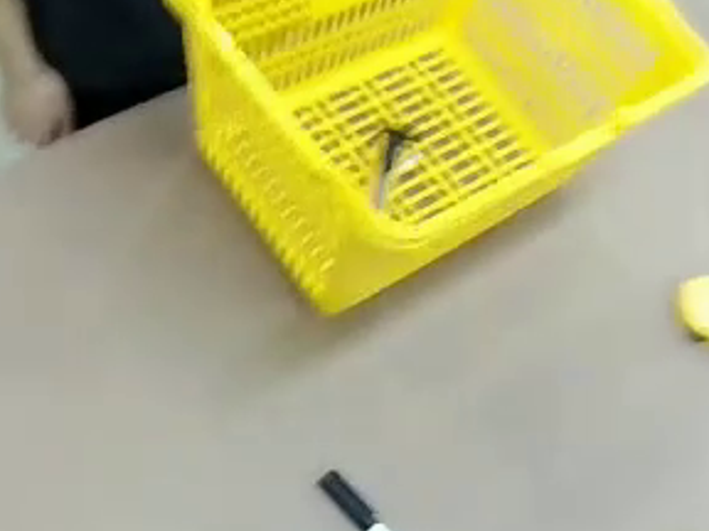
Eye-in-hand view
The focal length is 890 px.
Q1. How far off is the spot at (306,436) from whoever took this picture in cm? Just the number.
A1. 63.4

Q2. Which sits further from the lens, the spot at (109,264) or the spot at (643,298)?
A2. spot at (643,298)

Q3. Along the viewing direction, how far away is the spot at (259,404) in cm? Just the number.
A3. 63.6

Q4. From the camera, how far is the spot at (498,519) in cm? Just the number.
A4. 64.5

Q5. Depth estimate for the spot at (338,119), please. Answer in cm. Just the number.
A5. 76.6

